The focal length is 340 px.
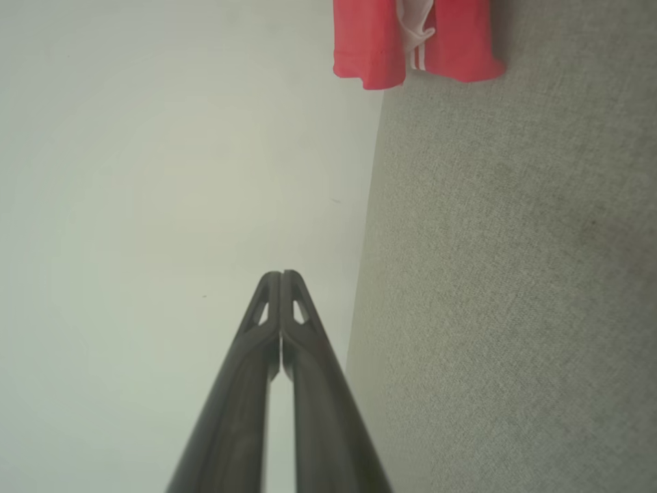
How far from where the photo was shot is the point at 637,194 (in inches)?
4.96

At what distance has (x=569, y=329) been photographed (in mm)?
150

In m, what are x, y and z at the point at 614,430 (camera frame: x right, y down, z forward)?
(0.109, 0.070, 0.129)

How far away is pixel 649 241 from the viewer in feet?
0.399

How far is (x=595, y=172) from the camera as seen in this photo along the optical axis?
0.468 ft

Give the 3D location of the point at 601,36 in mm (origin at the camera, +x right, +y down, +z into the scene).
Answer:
(105, -80, 140)

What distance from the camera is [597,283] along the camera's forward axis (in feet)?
0.457

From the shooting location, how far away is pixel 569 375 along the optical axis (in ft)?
0.488

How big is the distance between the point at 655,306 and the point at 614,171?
51 millimetres

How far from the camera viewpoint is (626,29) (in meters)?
0.130

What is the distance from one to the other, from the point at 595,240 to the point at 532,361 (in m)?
0.065

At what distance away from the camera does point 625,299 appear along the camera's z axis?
0.421 ft

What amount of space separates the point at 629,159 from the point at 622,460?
0.111 metres

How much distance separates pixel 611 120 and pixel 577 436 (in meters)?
0.127

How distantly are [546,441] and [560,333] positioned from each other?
0.053 meters

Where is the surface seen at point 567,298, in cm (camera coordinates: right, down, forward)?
(10.2, 2.3, 15.2)

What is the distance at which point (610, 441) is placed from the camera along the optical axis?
0.130 metres

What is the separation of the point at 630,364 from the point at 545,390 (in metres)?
0.044
